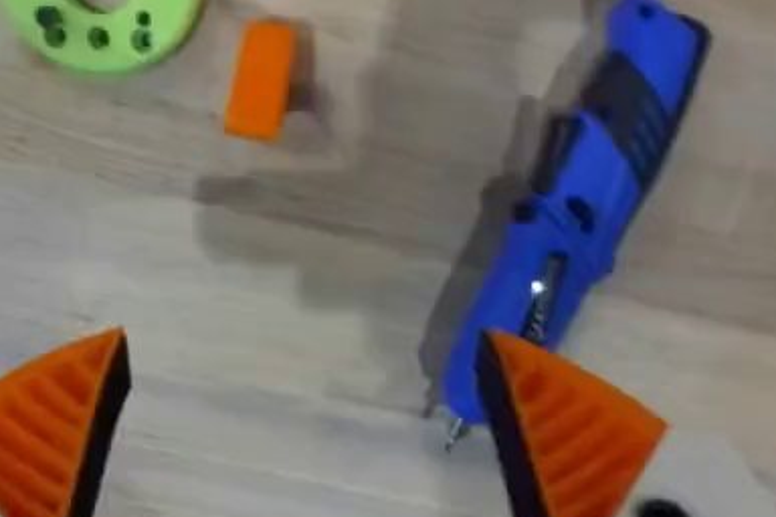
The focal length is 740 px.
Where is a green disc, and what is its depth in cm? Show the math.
Location: (116, 43)
Edges: (13, 19), (197, 19)
Size in pixels = 197 - 13 = 184 px
Actual size ≈ 7.9 cm
Depth = focal length * actual size / size in pixels = 740 * 7.9 / 184 = 31.8 cm
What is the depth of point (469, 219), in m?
0.37
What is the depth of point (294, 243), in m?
0.37
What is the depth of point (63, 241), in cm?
37.6
